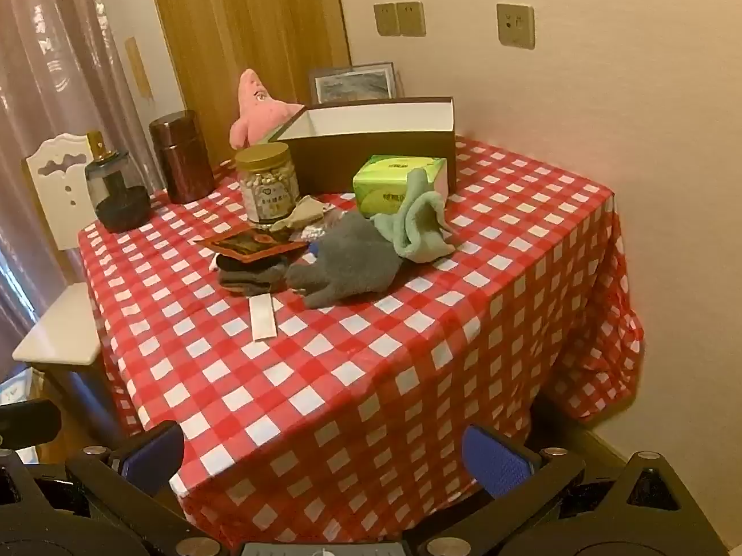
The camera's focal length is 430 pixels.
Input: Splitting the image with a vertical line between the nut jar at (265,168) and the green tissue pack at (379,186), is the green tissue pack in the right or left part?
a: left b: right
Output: b
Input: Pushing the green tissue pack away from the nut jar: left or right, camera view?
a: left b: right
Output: b
